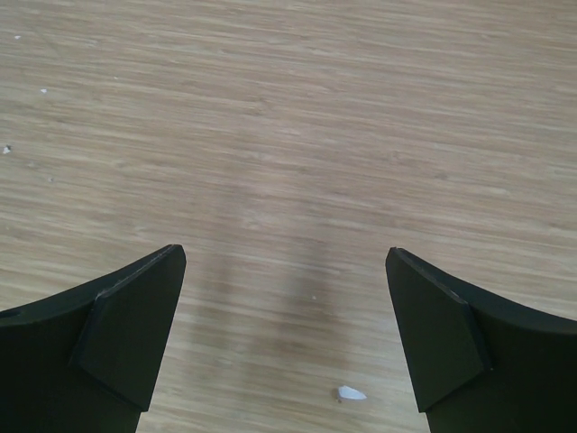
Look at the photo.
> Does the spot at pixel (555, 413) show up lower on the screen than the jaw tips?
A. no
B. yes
B
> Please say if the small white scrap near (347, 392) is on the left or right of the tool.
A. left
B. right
B
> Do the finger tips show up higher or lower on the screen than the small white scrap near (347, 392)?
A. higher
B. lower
A
